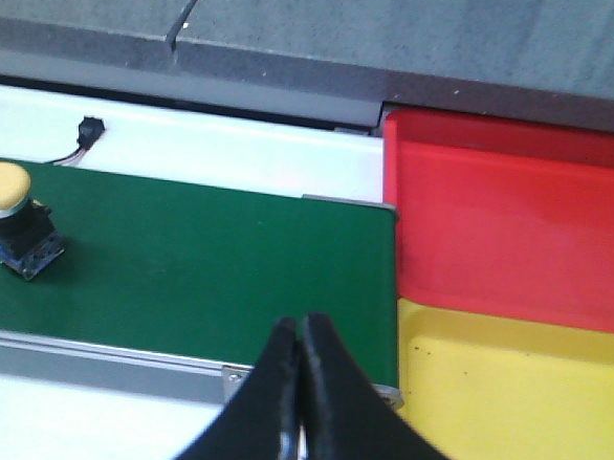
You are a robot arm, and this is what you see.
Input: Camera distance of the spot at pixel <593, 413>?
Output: 39.1 centimetres
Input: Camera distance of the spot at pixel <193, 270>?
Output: 36.3 centimetres
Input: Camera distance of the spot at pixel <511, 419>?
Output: 38.3 centimetres
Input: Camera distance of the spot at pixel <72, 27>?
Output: 50.7 centimetres
